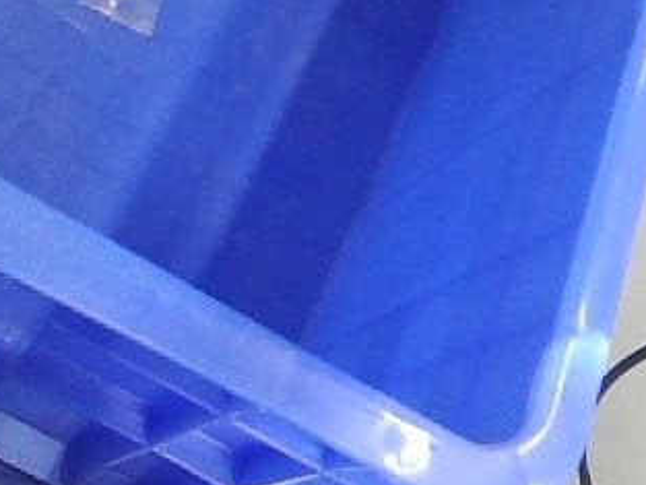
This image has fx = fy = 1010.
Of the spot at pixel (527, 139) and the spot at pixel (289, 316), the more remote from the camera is the spot at pixel (289, 316).
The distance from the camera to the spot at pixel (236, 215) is 38 centimetres.
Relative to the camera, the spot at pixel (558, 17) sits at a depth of 33 centimetres.
